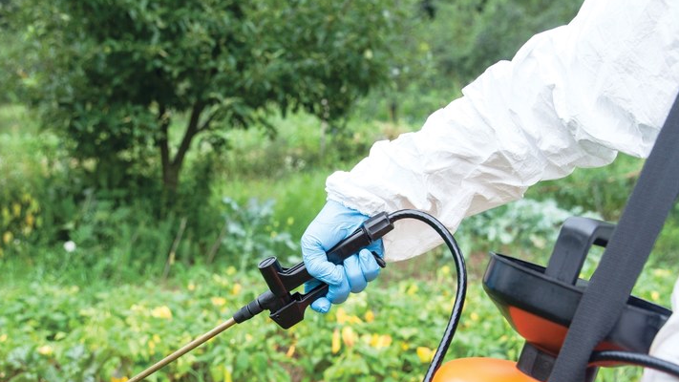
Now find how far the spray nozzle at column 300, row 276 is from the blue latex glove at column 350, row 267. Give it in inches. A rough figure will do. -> ~2 inches.
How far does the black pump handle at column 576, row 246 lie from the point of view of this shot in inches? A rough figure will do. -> ~24 inches.
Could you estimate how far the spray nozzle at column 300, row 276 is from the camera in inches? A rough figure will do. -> ~30 inches.
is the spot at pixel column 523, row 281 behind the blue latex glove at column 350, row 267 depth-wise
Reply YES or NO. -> NO.
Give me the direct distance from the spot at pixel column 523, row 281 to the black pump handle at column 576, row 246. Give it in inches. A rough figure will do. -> ~2 inches.
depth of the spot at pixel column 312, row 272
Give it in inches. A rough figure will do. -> ~30 inches.
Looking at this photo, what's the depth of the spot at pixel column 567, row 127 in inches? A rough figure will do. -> ~27 inches.
